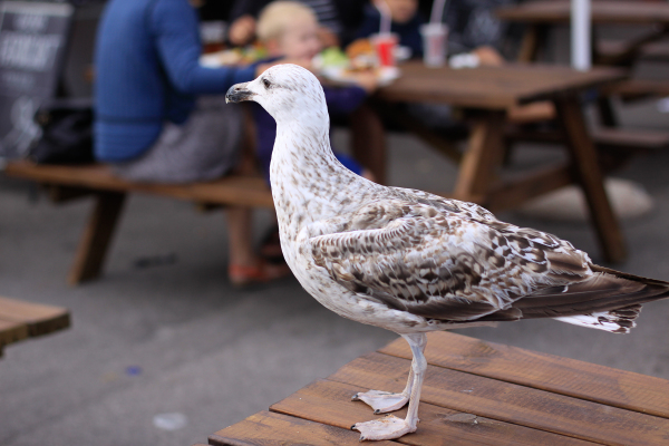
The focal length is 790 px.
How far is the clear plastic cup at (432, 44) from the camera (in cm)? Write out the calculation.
Edge pixels: (434, 23), (434, 66)
Actual size ~ 29.1 cm
Apparent size = 66 - 23 = 43 px
Depth = focal length * actual size / apparent size = 790 * 29.1 / 43 = 534.6 cm
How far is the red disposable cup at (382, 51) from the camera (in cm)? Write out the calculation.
Edge pixels: (384, 33), (384, 66)
Actual size ~ 20.3 cm
Apparent size = 66 - 33 = 33 px
Depth = focal length * actual size / apparent size = 790 * 20.3 / 33 = 486.0 cm
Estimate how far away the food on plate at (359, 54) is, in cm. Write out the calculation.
Edge pixels: (357, 39), (367, 69)
Actual size ~ 20.5 cm
Apparent size = sqrt((367 - 357)**2 + (69 - 39)**2) = 32 px
Depth = focal length * actual size / apparent size = 790 * 20.5 / 32 = 506.1 cm
